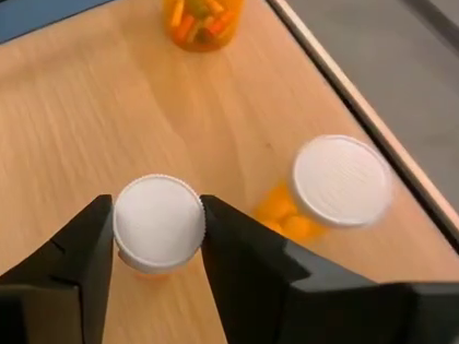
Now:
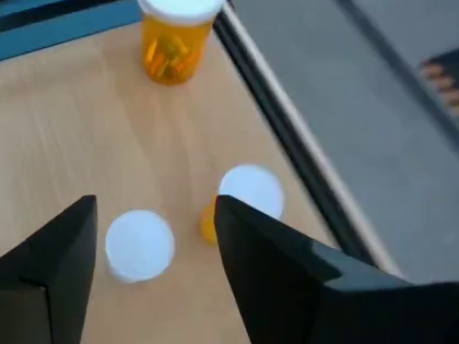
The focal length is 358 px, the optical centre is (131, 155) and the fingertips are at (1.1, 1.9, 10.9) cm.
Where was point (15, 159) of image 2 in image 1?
[23, 155]
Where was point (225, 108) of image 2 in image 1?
[277, 74]
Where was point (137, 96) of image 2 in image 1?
[163, 69]
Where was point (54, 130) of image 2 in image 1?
[66, 117]
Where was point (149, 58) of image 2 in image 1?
[175, 22]
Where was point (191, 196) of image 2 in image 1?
[242, 182]
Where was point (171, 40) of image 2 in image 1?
out of view
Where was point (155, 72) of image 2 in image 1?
[185, 38]
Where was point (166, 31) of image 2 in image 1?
out of view
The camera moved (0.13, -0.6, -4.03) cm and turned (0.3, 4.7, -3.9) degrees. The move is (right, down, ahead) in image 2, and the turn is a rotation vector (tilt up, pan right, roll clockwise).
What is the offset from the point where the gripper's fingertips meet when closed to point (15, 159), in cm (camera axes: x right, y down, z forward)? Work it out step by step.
Match in image 1: (23, 155)
Lens distortion: small
With the camera's turn undone = (23, 155) rotated by (-0.3, -4.7, 3.9) degrees = (-10, 148)
Parallax in x = -10 - 15 = -25 px
Pixels from centre = -10 - 131 = -141 px
Depth = (focal length * move right - pixels from centre * move ahead) / parallax = (358 * 0.13 - (-141) * (-4.03)) / (-25) = (46.54 - 568.23) / (-25) = -521.69 / (-25) = 20.9 cm
Right of the camera = (x - centre x) * depth / focal length = (15 - 131) * 20.9 / 358 = -6.8 cm
Down from the camera = (y - centre y) * depth / focal length = (159 - 155) * 20.9 / 358 = 0.2 cm
Offset = (right, down, depth) - fingertips = (-6.8, 0.2, 20.9) - (1.1, 1.9, 10.9) = (-7.9, -1.7, 10.0) cm
Between the fingers? no
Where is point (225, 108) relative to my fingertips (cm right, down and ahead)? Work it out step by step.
Match in image 1: (277, 74)
Lens distortion: small
With the camera's turn undone = (277, 74) rotated by (-0.3, -4.7, 3.9) degrees = (249, 87)
Parallax in x = 249 - 225 = 24 px
Pixels from centre = 249 - 131 = 118 px
Depth = (focal length * move right - pixels from centre * move ahead) / parallax = (358 * 0.13 - 118 * (-4.03)) / 24 = (46.54 - (-475.54)) / 24 = 522.08 / 24 = 21.8 cm
Right of the camera = (x - centre x) * depth / focal length = (225 - 131) * 21.8 / 358 = 5.7 cm
Down from the camera = (y - centre y) * depth / focal length = (108 - 155) * 21.8 / 358 = -2.9 cm
Offset = (right, down, depth) - fingertips = (5.7, -2.9, 21.8) - (1.1, 1.9, 10.9) = (4.6, -4.8, 10.9) cm
Between the fingers? no
